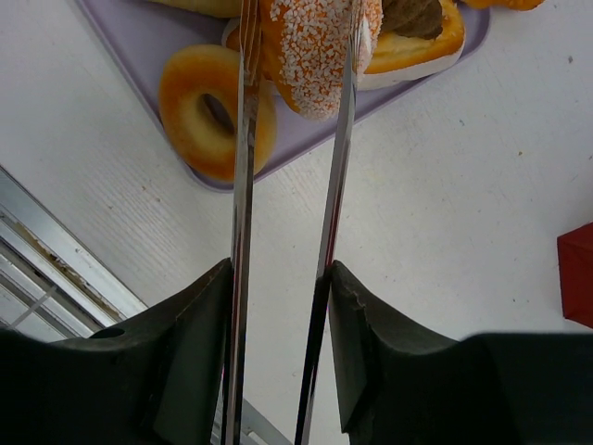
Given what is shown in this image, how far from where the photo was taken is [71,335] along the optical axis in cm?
31.2

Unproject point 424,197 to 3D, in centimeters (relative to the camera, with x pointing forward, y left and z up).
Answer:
(36.7, -12.9, 3.0)

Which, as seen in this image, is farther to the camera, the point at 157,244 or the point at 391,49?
the point at 157,244

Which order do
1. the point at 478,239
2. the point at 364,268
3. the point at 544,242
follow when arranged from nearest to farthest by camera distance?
1. the point at 364,268
2. the point at 478,239
3. the point at 544,242

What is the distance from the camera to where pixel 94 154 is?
0.926ft

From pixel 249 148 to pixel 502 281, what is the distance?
1.275 ft

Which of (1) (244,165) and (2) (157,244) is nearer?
(1) (244,165)

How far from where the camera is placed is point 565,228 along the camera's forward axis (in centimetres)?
42.5

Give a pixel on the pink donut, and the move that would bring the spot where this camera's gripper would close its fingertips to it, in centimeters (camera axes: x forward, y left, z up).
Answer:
(315, 51), offset (-0.1, -1.4, 8.9)

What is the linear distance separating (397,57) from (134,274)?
0.916 feet

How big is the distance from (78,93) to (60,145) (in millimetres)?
42

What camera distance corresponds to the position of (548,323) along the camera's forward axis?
45.2 cm

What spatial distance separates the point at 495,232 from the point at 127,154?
37.8cm

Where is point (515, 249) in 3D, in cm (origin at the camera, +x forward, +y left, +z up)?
(41.2, -25.1, -2.5)

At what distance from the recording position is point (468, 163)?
371 millimetres

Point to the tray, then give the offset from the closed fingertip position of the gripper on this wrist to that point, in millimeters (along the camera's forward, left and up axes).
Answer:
(140, 38), offset (120, 111, 159)

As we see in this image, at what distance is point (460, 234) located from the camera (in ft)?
1.271

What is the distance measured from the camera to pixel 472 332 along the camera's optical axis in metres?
0.422

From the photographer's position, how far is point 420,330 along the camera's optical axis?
0.257ft
